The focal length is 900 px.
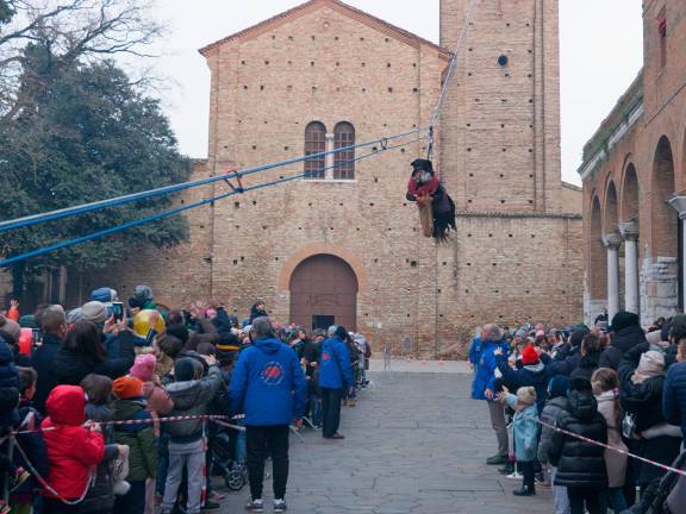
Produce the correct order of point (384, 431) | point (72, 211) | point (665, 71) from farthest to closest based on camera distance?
point (665, 71) > point (384, 431) > point (72, 211)

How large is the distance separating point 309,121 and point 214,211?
4350 millimetres

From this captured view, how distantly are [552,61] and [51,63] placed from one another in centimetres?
1661

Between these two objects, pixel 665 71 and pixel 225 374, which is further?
pixel 665 71

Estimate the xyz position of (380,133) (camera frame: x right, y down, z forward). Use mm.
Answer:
(1267, -4159, 30245)

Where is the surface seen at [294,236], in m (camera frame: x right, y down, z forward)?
(-1.60, -0.69, 29.85)

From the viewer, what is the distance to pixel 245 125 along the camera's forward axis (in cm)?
3001

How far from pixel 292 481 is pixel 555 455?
358 cm

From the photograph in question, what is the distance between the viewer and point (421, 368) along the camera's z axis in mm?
26488

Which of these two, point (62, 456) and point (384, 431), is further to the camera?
point (384, 431)

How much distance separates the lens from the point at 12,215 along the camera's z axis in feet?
84.3

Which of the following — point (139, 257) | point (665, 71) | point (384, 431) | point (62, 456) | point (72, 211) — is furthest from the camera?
point (139, 257)

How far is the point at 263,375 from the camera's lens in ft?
25.3

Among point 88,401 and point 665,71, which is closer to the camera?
point 88,401

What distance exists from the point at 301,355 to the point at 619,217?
30.0 ft

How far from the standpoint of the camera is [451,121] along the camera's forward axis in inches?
1227

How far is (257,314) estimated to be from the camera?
48.3 feet

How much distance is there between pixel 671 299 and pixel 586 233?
738cm

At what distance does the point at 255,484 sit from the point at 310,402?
5.84m

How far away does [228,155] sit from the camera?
2988 cm

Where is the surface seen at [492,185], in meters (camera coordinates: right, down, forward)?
(5.19, -2.50, 31.02)

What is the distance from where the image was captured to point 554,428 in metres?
6.19

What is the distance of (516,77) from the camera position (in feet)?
103
